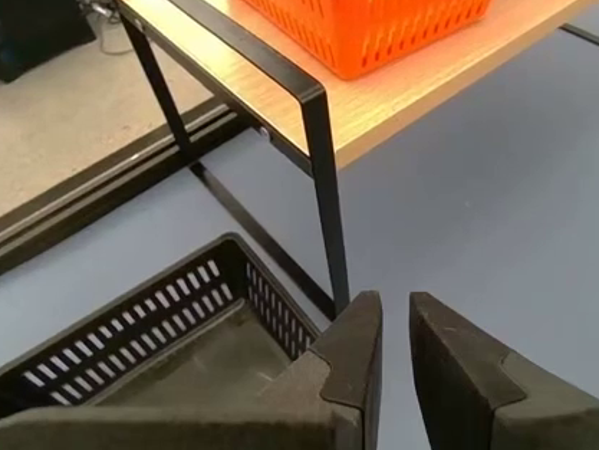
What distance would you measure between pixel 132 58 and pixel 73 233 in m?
1.961

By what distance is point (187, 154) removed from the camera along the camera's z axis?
1.297ft

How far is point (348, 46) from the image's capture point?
0.652ft

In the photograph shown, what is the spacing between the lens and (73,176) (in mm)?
1701

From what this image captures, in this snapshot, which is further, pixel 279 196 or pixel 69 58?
pixel 69 58

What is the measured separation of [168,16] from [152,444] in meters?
0.270

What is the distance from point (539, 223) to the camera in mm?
325

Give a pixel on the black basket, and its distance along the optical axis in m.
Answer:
(161, 345), 0.299 m

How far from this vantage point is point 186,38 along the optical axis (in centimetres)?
25.0

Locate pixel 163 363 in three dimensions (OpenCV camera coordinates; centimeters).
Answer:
(-8.4, 8.6, 29.8)

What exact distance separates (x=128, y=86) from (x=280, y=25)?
1.936 metres

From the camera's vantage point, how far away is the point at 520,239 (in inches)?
12.56

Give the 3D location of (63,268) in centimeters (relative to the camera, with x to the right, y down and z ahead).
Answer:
(-16.9, 3.2, 35.6)

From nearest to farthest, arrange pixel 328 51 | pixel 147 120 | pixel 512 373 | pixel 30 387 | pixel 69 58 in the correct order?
pixel 512 373 < pixel 328 51 < pixel 30 387 < pixel 147 120 < pixel 69 58

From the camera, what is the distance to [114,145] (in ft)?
5.825

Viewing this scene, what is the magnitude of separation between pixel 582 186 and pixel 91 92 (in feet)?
6.640

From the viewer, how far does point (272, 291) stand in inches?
10.51

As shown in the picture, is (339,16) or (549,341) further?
(549,341)
